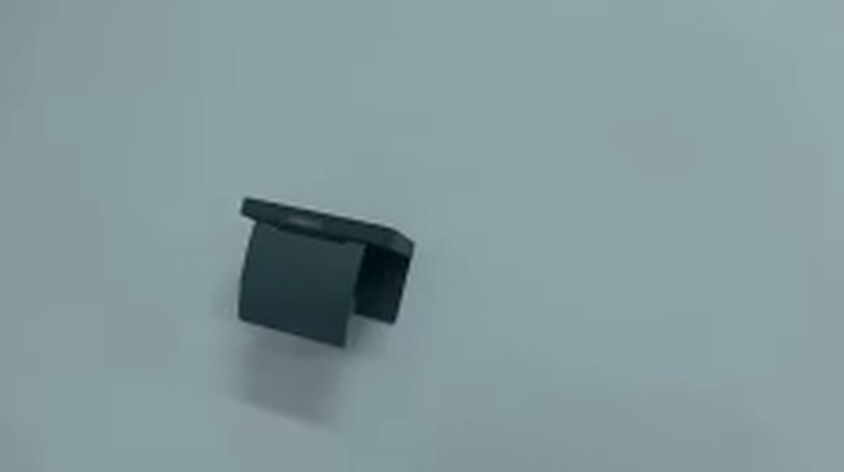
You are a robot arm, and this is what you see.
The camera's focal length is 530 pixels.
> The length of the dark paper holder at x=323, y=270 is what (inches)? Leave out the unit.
7.1
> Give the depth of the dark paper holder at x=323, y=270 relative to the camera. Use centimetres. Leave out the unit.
52.0
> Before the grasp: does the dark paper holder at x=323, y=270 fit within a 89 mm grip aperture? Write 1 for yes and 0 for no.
0
